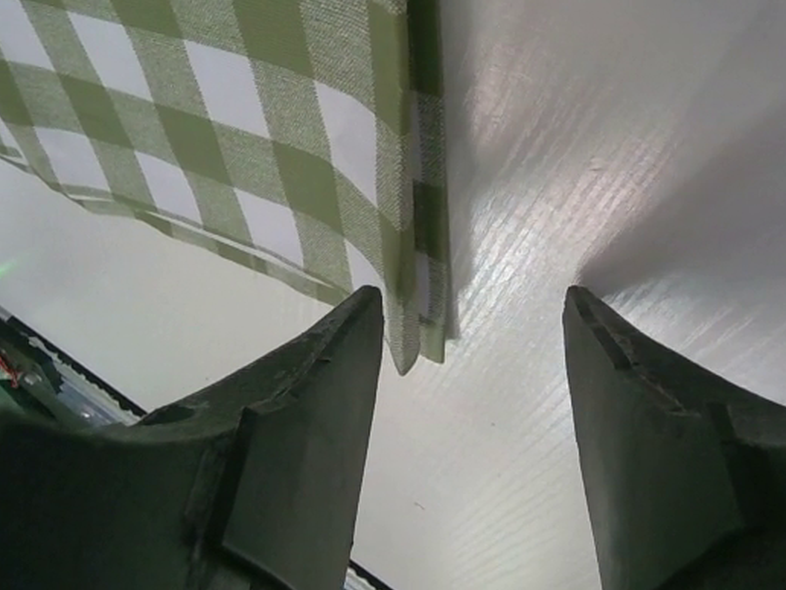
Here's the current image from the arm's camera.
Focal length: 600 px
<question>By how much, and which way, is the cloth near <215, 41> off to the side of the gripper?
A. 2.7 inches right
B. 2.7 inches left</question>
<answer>B</answer>
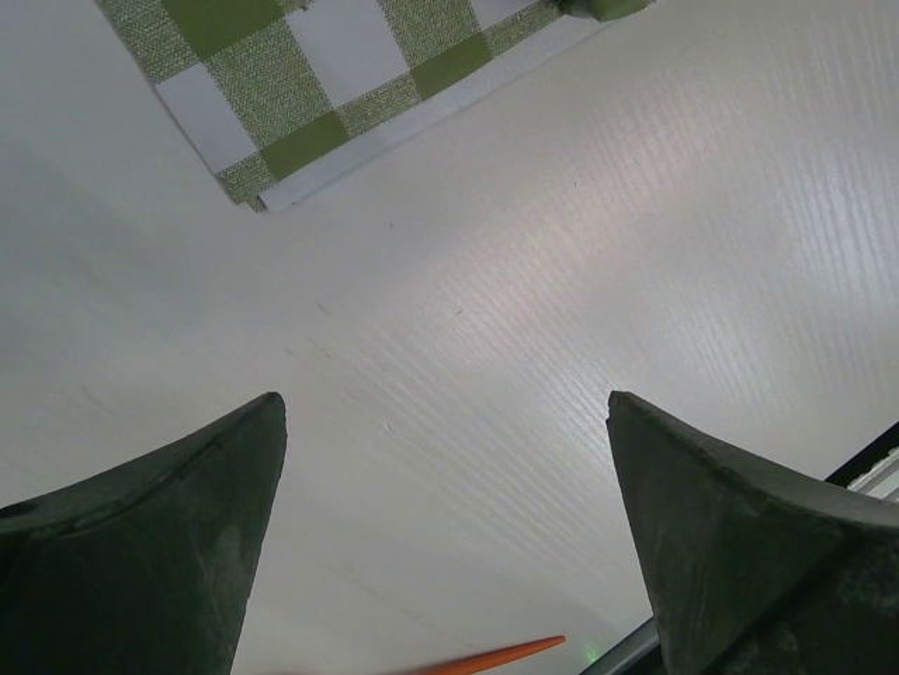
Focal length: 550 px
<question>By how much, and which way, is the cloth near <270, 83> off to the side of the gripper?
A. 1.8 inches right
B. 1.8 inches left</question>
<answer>B</answer>
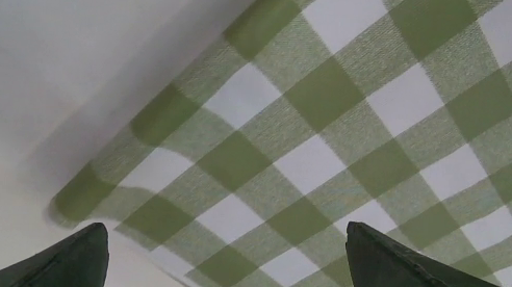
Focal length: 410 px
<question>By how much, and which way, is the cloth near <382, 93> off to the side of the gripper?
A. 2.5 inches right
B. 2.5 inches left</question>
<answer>A</answer>
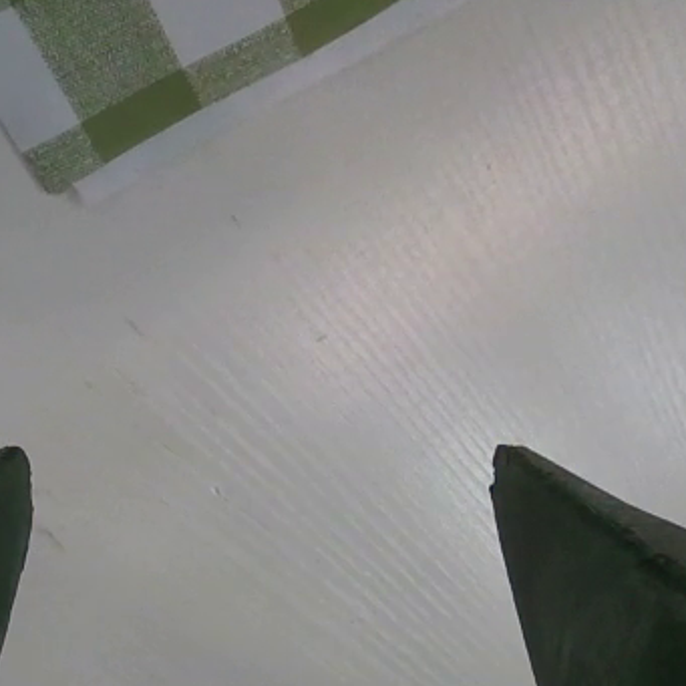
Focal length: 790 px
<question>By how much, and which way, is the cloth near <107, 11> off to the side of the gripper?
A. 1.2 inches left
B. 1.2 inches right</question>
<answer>A</answer>
